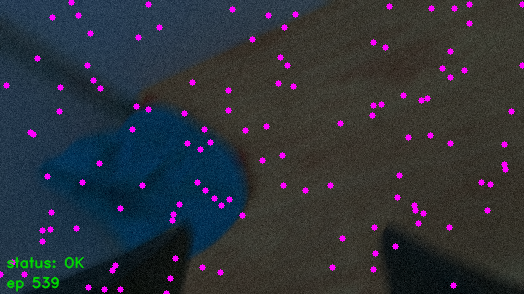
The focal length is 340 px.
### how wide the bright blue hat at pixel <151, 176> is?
It measures about 20cm.

